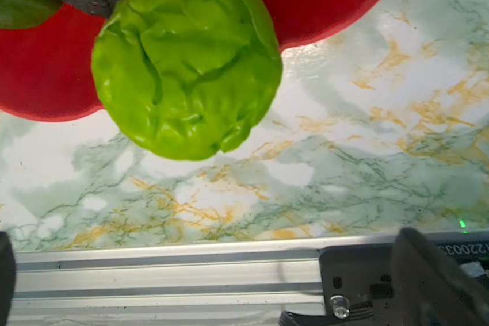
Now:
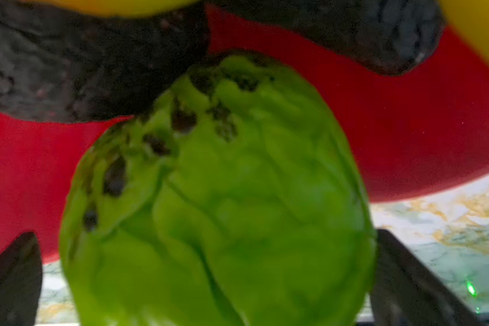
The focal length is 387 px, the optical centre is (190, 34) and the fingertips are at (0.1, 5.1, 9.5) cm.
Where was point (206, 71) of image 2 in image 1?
out of view
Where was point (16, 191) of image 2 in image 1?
[70, 74]
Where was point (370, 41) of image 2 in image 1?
out of view
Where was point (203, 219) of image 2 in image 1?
[142, 22]
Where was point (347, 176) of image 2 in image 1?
[235, 5]
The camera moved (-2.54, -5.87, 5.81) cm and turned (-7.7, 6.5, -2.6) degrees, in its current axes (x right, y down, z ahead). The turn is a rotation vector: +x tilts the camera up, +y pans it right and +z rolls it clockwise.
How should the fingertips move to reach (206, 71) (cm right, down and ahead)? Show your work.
In image 1: out of view, so can't triangulate
Depth by eye ≈ 8.3 cm
Right of the camera = (x - centre x) × depth / focal length = (206 - 190) × 8.3 / 387 = 0.3 cm
Down from the camera = (y - centre y) × depth / focal length = (71 - 34) × 8.3 / 387 = 0.8 cm
Offset = (right, down, depth) - fingertips = (0.3, 0.8, 8.3) - (0.1, 5.1, 9.5) = (0.2, -4.3, -1.2) cm
Between the fingers? no
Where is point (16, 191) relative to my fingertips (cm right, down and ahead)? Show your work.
In image 1: (70, 74)
Lens distortion: small
Without the rotation = (70, 74) rotated by (7.7, -6.5, 2.6) degrees = (20, 16)
Shift in y = 16 - 191 = -175 px
Pixels from centre = 16 - 34 = -18 px
Depth = (focal length × move down - pixels from centre × move ahead) / shift = (387 × (-5.87) - (-18) × 5.81) / (-175) = (-2271.69 - (-104.58)) / (-175) = -2167.11 / (-175) = 12.4 cm
Right of the camera ≈ -5.6 cm
Down from the camera ≈ 4.7 cm
Offset = (right, down, depth) - fingertips = (-5.6, 4.7, 12.4) - (0.1, 5.1, 9.5) = (-5.7, -0.4, 2.9) cm
Between the fingers? no
